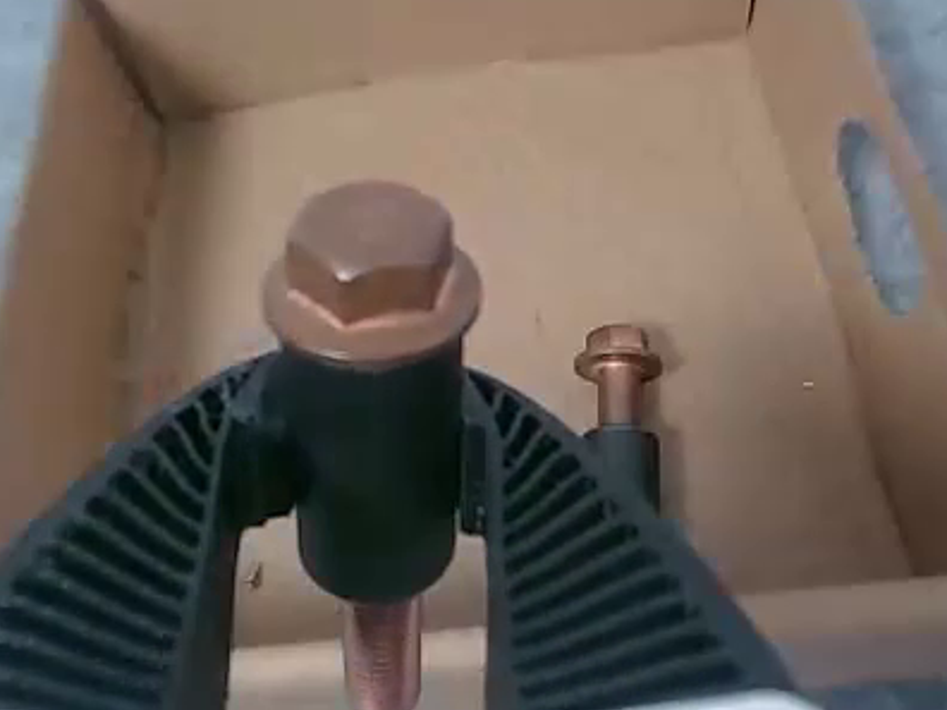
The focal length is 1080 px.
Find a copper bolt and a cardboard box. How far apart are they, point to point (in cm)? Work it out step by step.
Copper bolt: pixel (615, 357), depth ≈ 25.8 cm
Cardboard box: pixel (615, 63), depth ≈ 32.7 cm
Offset in the image plane ≈ 8.1 cm
Depth offset = 32.7 - 25.8 = 6.9 cm
Straight-line distance = sqrt(offset in the image plane^2 + depth offset^2) = sqrt(8.1^2 + 6.9^2) = 10.6 cm
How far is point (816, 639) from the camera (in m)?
0.17
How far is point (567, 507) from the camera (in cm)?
10.4
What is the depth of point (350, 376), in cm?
10.6
